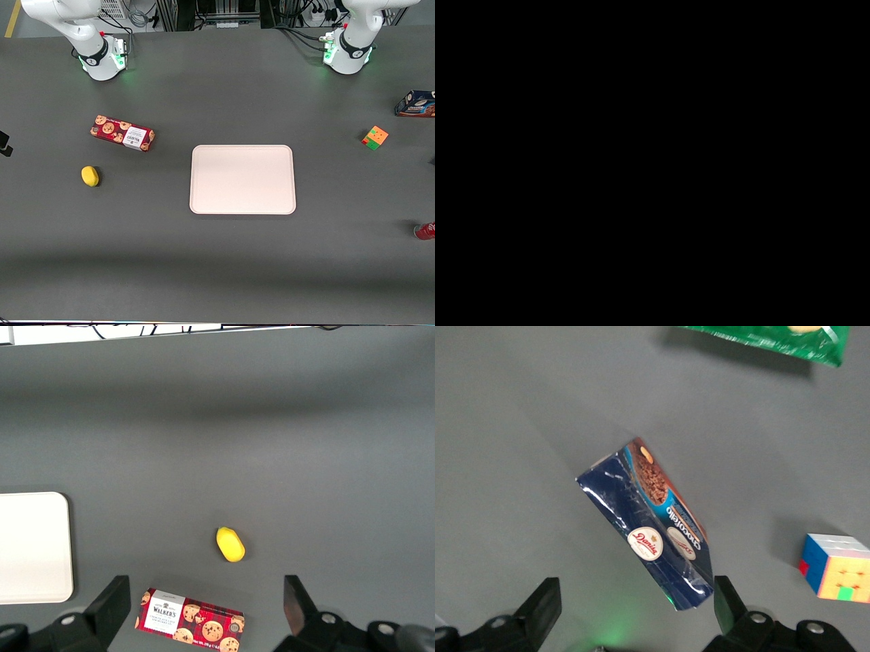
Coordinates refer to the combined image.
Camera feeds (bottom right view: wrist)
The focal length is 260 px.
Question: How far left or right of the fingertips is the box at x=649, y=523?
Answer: 0.9 centimetres right.

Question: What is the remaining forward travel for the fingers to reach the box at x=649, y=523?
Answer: 3.1 centimetres.

